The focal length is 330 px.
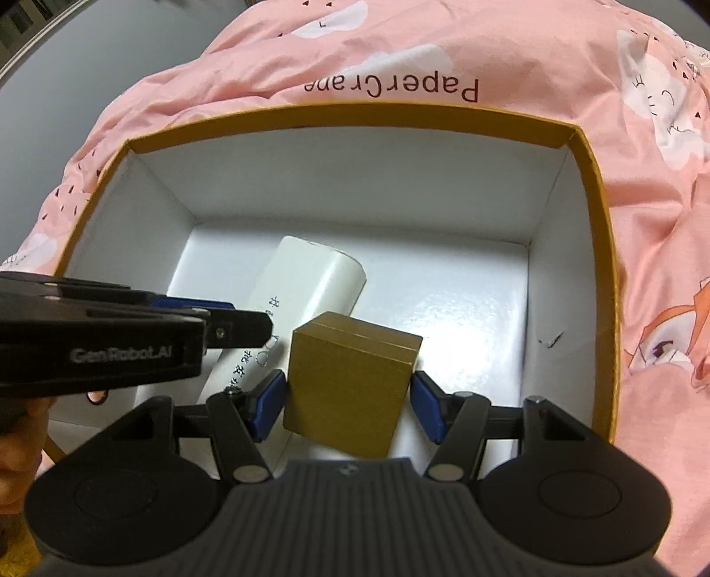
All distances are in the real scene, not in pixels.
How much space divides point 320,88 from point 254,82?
88 millimetres

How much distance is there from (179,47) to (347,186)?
63.63 inches

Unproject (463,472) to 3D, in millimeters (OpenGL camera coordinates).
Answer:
(22, -34, -57)

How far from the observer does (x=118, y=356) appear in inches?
2.86

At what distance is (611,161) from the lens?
0.601 feet

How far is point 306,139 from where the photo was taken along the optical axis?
6.56 inches

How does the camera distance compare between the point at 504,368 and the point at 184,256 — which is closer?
the point at 504,368

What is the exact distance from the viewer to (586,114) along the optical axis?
199 millimetres

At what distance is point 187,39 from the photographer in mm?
1071

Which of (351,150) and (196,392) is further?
(196,392)

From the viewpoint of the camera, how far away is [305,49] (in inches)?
12.06

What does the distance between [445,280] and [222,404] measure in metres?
0.171

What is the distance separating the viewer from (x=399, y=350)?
0.135 metres

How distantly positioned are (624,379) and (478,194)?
138 millimetres

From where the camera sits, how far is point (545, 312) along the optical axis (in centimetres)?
15.8

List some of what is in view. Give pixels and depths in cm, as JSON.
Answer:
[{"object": "white box", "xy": [306, 302], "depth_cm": 19.9}, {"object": "gold cube box", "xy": [351, 382], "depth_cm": 13.4}]

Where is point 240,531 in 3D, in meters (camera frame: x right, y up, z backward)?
(-0.018, -0.037, -0.041)

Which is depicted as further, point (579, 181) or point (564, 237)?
point (564, 237)
